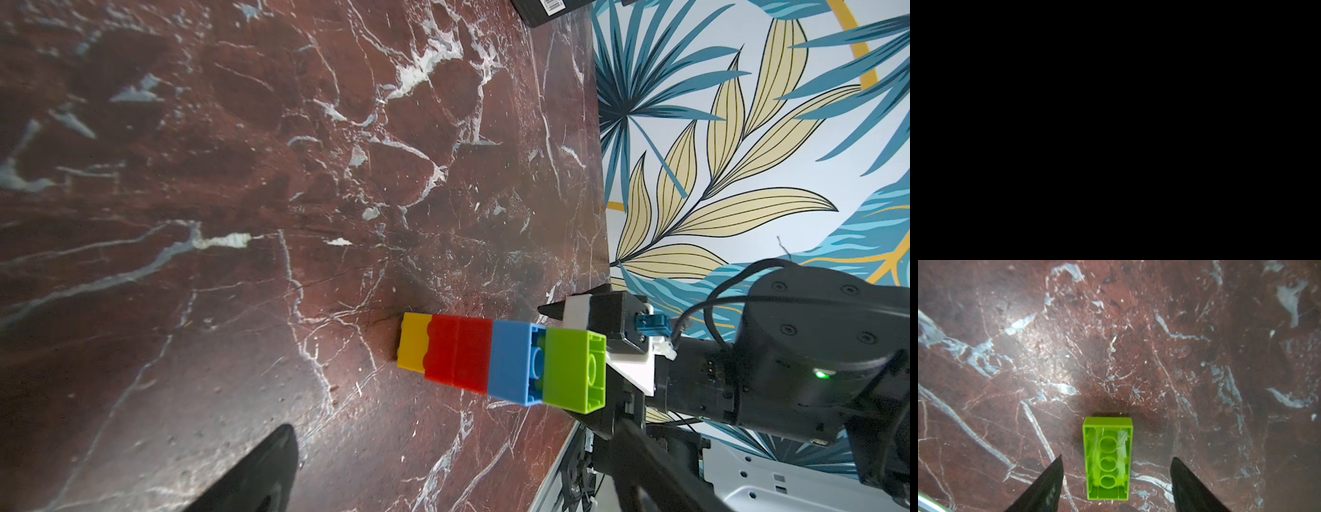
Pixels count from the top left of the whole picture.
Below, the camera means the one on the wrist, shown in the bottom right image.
- What left-right shift would put the TCP in line with the loose green brick at <1108, 459>? Measure in mm. Answer in a sentence.
- Compared with the fingertips, the loose green brick at <1108, 459> sits off to the side by 7 mm left.
- How far should the end effector advance along its axis to be level with the loose green brick at <1108, 459>? Measure in mm. Answer in a sentence.
- Measured along the approach axis, the fingertips are short of the loose green brick at <1108, 459> by 7 mm.
